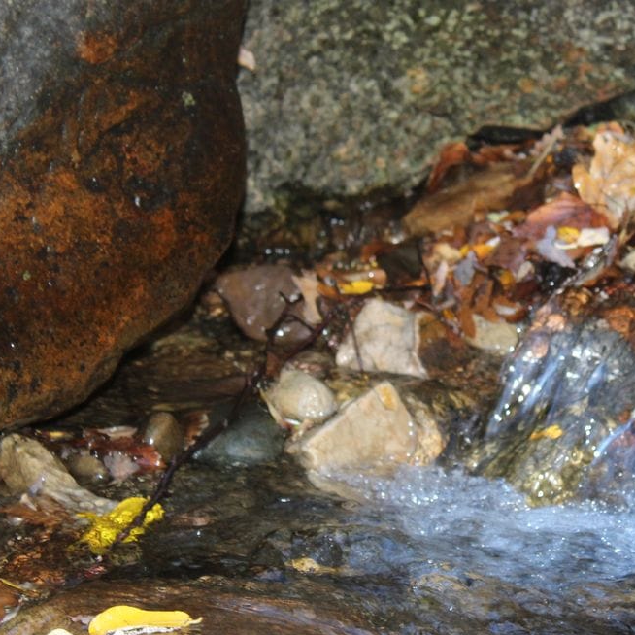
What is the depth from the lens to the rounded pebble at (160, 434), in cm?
401.2
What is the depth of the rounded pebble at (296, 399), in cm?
428.1
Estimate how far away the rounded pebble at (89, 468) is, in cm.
387.9
